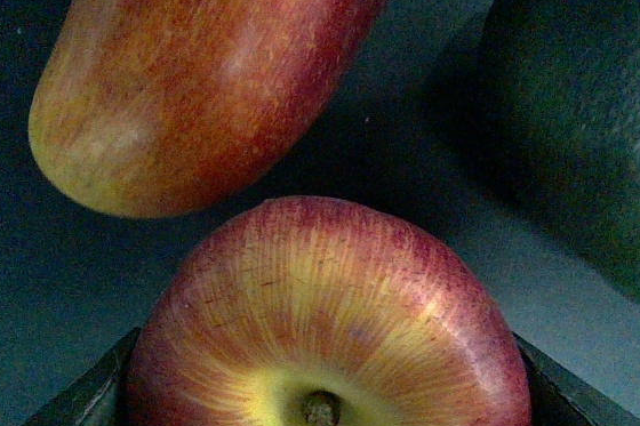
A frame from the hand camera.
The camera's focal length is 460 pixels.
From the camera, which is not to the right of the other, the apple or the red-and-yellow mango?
The red-and-yellow mango
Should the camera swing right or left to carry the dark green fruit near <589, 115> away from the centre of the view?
Left
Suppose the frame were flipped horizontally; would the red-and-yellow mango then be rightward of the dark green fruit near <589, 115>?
Yes
